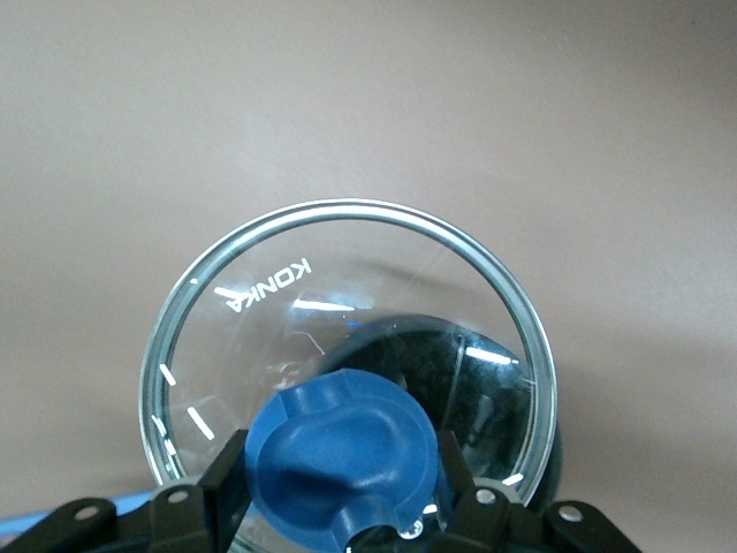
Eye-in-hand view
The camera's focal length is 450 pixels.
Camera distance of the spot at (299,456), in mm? 128 millimeters.
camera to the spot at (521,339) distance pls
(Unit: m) 0.194 meters.
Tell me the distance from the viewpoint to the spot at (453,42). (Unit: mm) 321 millimeters.
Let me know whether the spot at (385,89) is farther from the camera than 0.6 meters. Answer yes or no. No.
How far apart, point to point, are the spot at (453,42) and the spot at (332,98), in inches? 3.8 inches.
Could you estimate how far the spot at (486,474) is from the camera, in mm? 203 millimeters.
